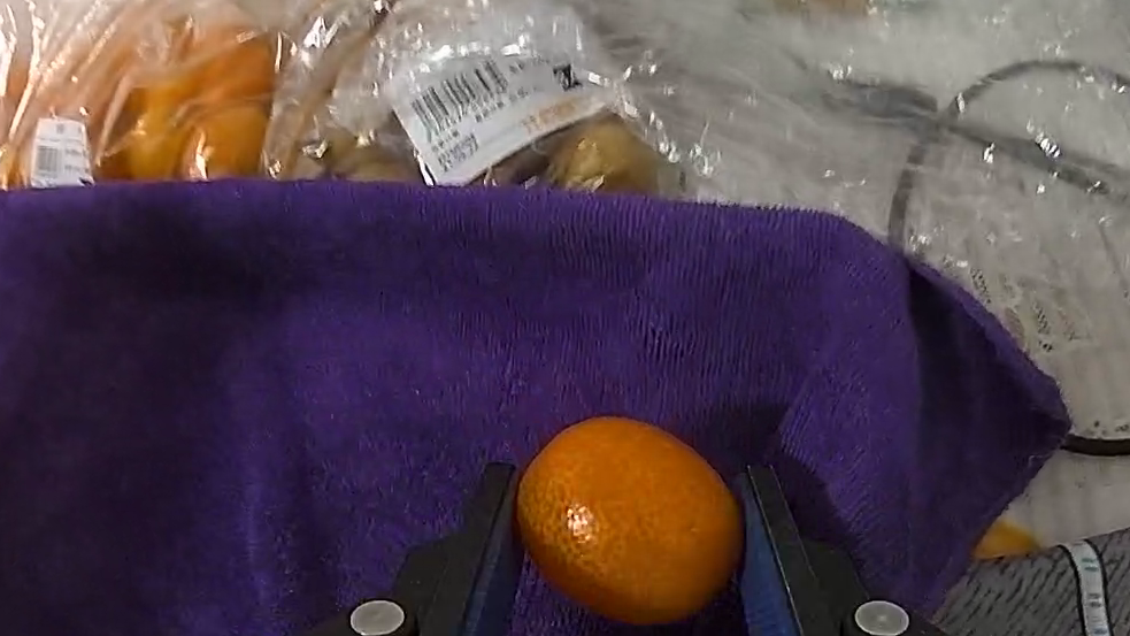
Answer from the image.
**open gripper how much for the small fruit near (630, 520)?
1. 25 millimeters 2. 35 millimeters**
2

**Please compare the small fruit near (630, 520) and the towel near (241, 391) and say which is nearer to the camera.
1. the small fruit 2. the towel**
1

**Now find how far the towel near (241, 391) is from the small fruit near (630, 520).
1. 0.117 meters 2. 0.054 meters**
1

